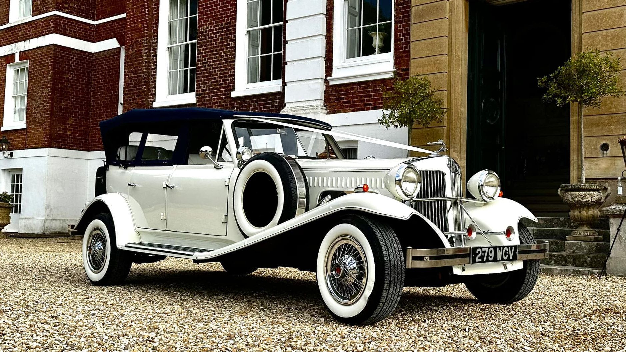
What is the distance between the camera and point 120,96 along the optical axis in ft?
51.5

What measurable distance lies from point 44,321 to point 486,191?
11.4ft

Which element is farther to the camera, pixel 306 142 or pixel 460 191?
pixel 306 142

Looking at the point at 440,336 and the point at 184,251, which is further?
the point at 184,251

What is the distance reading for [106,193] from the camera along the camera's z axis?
6.72 meters

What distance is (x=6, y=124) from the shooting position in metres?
17.2

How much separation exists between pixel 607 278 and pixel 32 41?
15.2 metres

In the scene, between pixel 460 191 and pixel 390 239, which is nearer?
pixel 390 239

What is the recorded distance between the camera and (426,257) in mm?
4070

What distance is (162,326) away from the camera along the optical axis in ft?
13.7

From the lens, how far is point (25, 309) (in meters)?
4.74

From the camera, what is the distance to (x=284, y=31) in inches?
480

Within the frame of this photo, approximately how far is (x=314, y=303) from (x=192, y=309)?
3.35ft

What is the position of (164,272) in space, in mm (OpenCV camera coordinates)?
(-1835, 1191, 7629)

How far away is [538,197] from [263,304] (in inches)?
310

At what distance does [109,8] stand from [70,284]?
39.1 ft

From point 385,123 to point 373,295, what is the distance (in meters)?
5.72

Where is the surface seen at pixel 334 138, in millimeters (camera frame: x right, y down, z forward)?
(226, -385, 6379)

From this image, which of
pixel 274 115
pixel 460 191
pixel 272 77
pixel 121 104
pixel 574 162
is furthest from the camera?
pixel 121 104

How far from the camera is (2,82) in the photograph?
17.4 metres

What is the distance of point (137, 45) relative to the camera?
14484 mm

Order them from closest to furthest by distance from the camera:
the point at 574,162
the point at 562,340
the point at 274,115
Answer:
the point at 562,340
the point at 274,115
the point at 574,162

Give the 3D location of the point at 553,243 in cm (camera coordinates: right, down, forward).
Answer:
(313, 88, 802)
